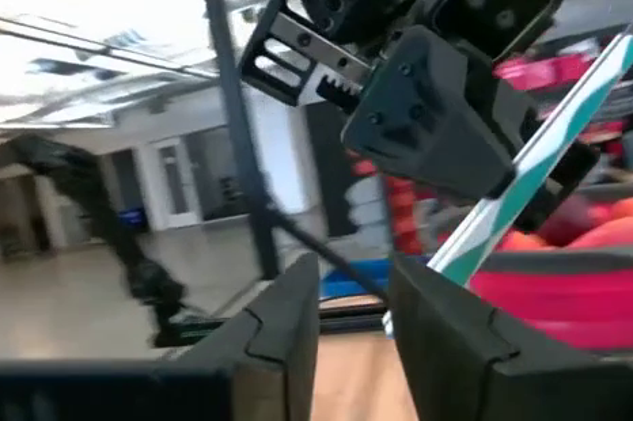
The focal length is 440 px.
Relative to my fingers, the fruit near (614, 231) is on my right.
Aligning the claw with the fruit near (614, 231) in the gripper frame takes 0.184 metres to the right and 0.063 metres down.
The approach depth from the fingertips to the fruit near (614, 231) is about 0.155 metres.
